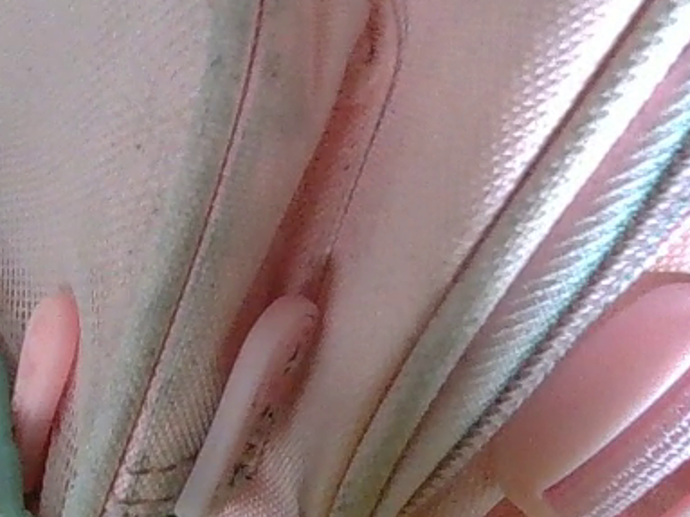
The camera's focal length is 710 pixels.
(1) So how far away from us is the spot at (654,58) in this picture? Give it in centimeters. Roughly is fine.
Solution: 6 cm
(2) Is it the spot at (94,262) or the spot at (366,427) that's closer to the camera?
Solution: the spot at (366,427)
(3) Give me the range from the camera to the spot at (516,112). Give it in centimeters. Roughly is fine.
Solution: 7 cm
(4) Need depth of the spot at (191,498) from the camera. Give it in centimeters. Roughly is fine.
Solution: 9 cm
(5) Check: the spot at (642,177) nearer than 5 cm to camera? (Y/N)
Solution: N
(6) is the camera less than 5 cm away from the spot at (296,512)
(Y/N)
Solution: N
